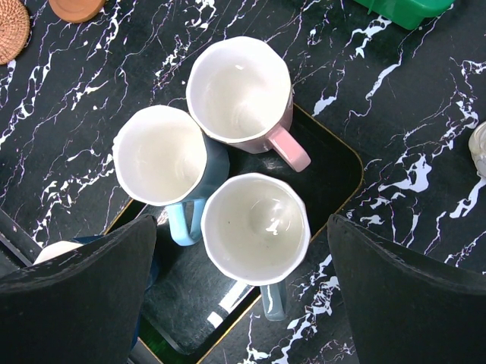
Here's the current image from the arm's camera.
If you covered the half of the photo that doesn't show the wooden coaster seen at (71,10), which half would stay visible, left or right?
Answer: left
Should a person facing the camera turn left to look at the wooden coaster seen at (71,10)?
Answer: no
